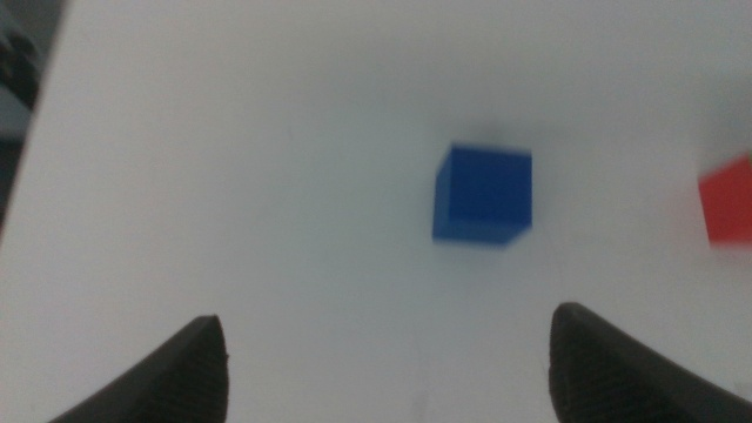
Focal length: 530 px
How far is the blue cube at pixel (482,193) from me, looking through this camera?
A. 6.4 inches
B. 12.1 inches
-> B.
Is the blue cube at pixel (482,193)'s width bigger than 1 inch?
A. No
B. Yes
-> B.
